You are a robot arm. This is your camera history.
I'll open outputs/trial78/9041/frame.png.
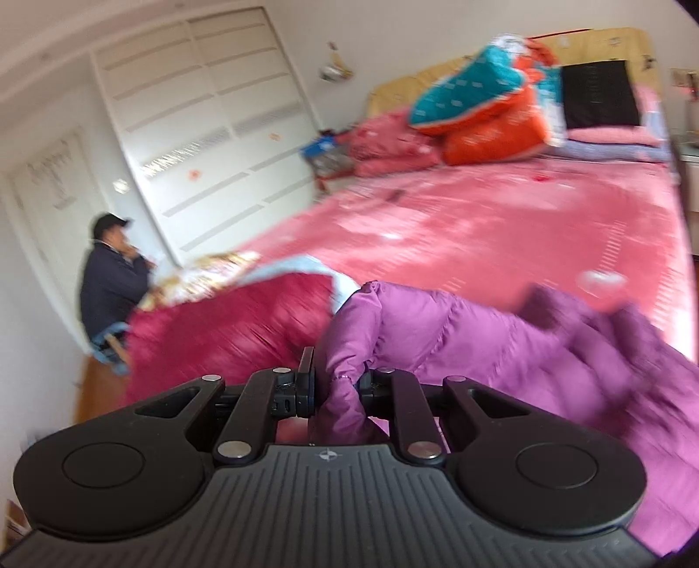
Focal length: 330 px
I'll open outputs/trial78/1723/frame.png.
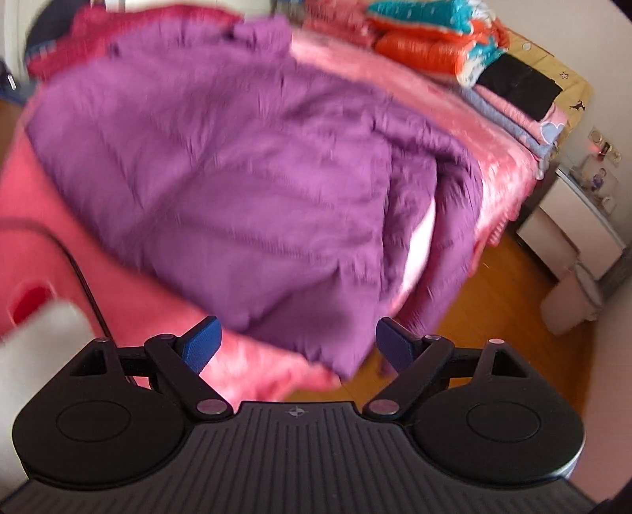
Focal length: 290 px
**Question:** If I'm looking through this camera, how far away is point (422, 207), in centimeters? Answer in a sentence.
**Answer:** Judging by eye, point (422, 207) is 32 cm from the camera.

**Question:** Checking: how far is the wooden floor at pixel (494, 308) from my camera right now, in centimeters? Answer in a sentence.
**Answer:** The z-distance from the camera to the wooden floor at pixel (494, 308) is 94 cm.

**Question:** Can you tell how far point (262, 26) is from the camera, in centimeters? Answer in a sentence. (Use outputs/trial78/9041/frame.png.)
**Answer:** Point (262, 26) appears at a camera distance of 224 cm.

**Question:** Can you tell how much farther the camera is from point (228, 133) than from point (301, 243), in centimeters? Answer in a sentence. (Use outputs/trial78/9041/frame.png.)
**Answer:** Point (228, 133) is farther from the camera than point (301, 243) by 114 cm.

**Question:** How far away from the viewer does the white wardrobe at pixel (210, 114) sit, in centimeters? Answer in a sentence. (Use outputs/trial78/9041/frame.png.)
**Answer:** Along the camera's viewing axis, the white wardrobe at pixel (210, 114) is 219 cm out.

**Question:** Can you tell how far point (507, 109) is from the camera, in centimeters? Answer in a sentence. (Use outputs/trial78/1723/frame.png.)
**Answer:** The distance between the camera and point (507, 109) comes out to 96 cm.

